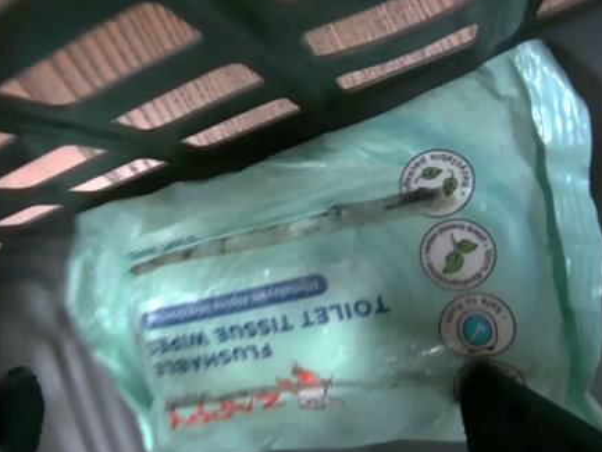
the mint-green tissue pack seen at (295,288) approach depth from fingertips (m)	0.016
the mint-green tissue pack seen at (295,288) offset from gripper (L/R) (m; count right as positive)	+0.010
